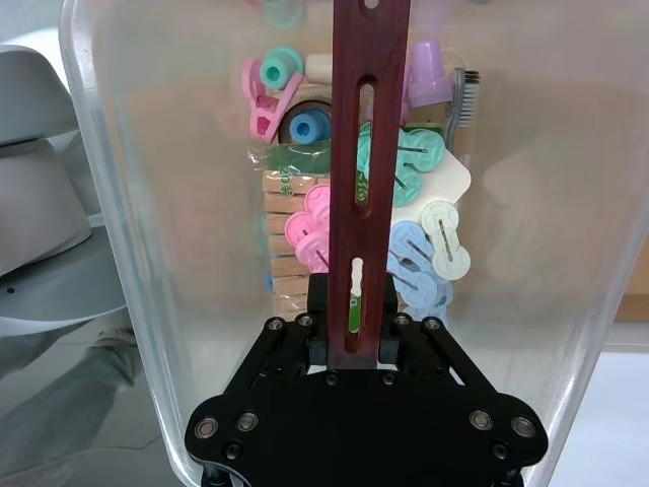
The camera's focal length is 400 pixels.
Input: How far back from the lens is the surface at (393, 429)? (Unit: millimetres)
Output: Approximately 108 millimetres.
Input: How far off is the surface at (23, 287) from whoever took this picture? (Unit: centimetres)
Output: Approximately 38.8 centimetres.
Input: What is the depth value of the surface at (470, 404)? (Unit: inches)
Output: Approximately 4.5 inches.
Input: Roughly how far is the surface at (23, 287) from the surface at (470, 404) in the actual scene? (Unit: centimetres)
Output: Approximately 43.4 centimetres.
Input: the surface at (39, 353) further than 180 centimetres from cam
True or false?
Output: False.
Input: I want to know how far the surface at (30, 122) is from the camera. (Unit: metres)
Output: Approximately 0.373 metres.
